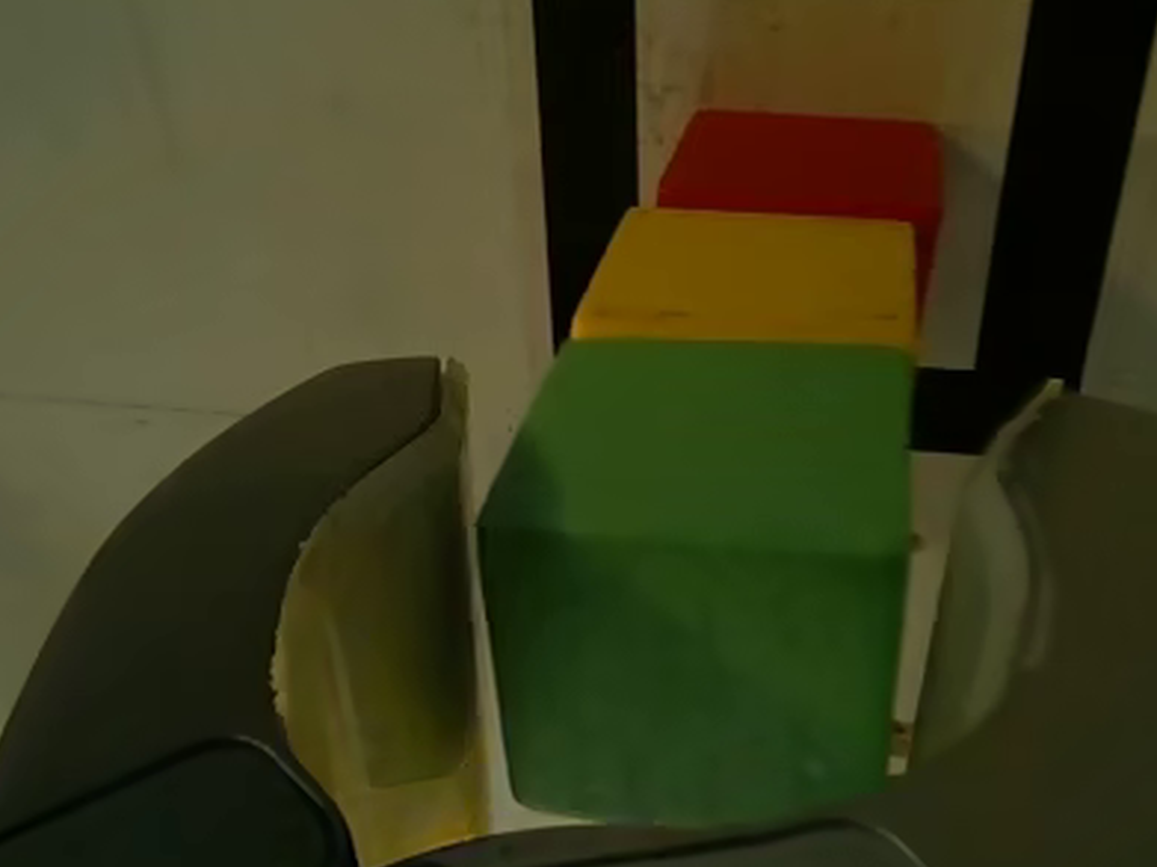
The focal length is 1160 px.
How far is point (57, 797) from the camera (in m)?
0.07
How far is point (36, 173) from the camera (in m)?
0.25
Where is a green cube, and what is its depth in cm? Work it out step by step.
Position in the image: (696, 510)
Endpoints: (484, 576), (904, 588)
Apparent span = sqrt((904 - 484)^2 + (588 - 576)^2) = 420 px
Actual span: about 3.7 cm
Distance from the camera = focal length * actual span / apparent span = 1160 * 3.7 / 420 = 10.2 cm
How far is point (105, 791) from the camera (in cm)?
7.2
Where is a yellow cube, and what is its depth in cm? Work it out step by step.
Position in the image: (685, 273)
Endpoints: (598, 273), (911, 284)
Apparent span = sqrt((911 - 598)^2 + (284 - 273)^2) = 313 px
Actual span: about 3.7 cm
Distance from the camera = focal length * actual span / apparent span = 1160 * 3.7 / 313 = 13.7 cm
